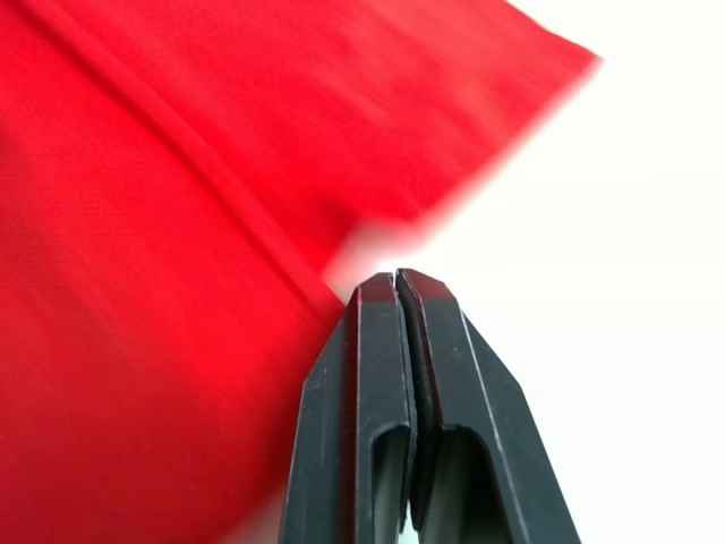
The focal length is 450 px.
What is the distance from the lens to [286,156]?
10.3 centimetres

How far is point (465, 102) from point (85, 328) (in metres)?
0.11

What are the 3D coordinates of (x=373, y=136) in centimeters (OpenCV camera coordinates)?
(0.3, -3.3, 11.1)

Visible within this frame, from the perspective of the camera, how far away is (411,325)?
72 millimetres

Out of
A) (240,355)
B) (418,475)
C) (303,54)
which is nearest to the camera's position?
(418,475)

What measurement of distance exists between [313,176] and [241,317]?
0.120ft

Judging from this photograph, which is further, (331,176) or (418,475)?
(331,176)

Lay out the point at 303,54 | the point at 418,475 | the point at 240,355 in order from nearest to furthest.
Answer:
1. the point at 418,475
2. the point at 240,355
3. the point at 303,54

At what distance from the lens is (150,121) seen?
100 mm

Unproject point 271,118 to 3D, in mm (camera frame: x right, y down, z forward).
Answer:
(-22, -36, 107)

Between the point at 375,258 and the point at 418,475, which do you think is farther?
the point at 375,258

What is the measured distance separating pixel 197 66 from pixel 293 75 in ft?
0.08

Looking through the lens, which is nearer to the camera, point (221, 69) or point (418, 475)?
point (418, 475)

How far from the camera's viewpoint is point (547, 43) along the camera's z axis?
15.6 centimetres

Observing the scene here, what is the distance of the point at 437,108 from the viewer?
0.12 m

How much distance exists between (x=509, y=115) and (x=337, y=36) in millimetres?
56

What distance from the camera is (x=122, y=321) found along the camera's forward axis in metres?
0.09

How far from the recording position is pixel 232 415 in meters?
0.08

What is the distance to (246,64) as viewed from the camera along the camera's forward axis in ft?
0.37

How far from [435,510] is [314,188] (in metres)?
0.07

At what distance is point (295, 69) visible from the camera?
0.381ft

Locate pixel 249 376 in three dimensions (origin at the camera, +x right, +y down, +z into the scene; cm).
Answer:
(-2.1, 2.0, 8.4)
